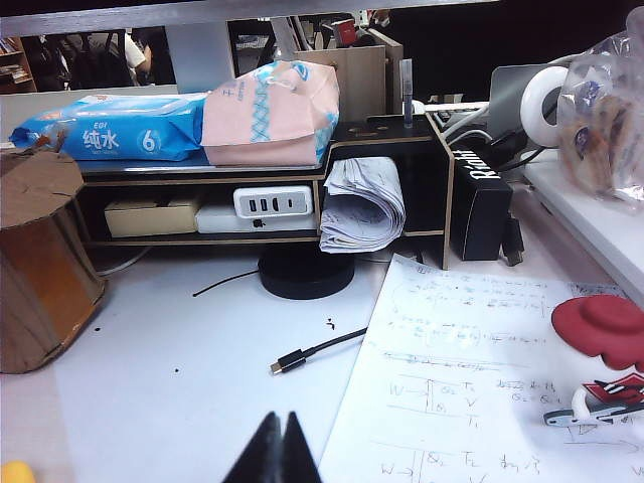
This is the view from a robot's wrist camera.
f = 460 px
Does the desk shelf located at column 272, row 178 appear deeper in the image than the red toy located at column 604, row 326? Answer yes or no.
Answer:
yes
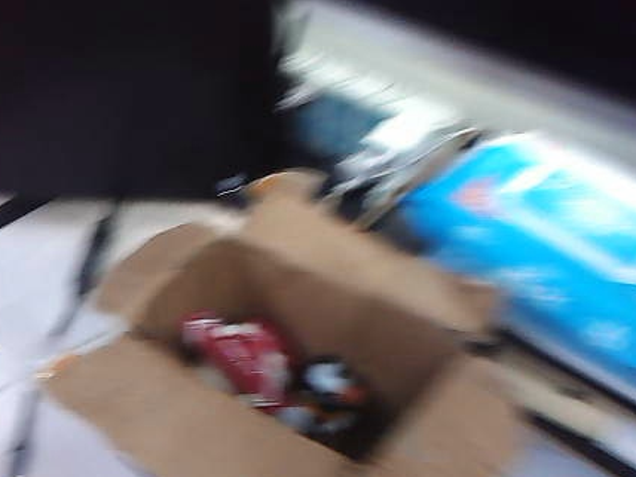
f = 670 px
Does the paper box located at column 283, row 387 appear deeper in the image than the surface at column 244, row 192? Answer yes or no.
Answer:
no
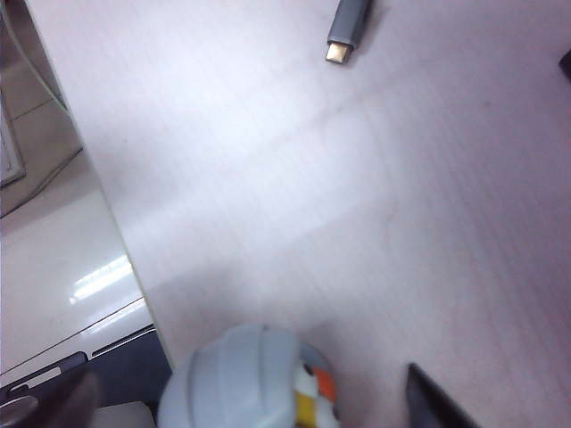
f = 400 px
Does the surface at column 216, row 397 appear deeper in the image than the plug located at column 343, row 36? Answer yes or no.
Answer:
no
